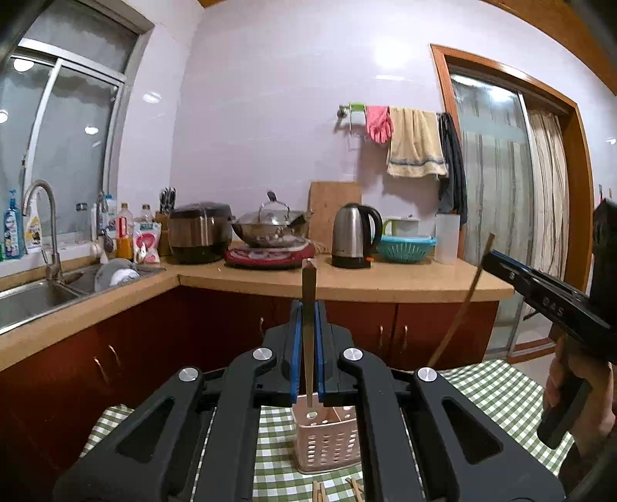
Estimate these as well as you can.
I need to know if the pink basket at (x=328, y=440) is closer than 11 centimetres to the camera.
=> No.
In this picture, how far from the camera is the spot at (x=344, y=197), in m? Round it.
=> About 1.15 metres from the camera.
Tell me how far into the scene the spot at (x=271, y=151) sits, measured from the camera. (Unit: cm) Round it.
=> 121 centimetres from the camera.
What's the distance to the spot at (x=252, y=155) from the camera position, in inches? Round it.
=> It's roughly 49 inches from the lens.
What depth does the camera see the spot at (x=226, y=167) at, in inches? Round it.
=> That's 50 inches.
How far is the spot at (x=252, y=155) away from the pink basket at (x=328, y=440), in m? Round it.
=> Just about 1.31 metres.
